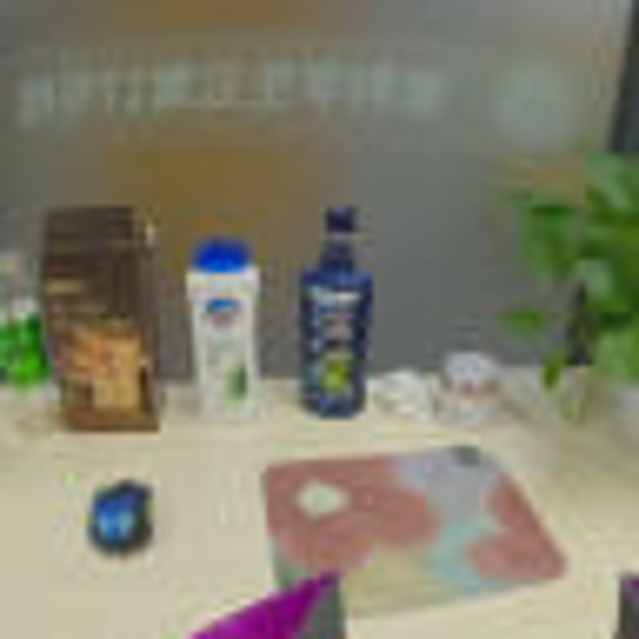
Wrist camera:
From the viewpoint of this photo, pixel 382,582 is 44.8 cm away.
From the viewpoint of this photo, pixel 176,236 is 78.8 cm away.
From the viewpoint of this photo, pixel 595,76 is 71.4 cm away.
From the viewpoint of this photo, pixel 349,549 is 48.6 cm away.
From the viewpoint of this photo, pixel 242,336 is 62.8 cm away.
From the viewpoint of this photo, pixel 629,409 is 60.2 cm away.
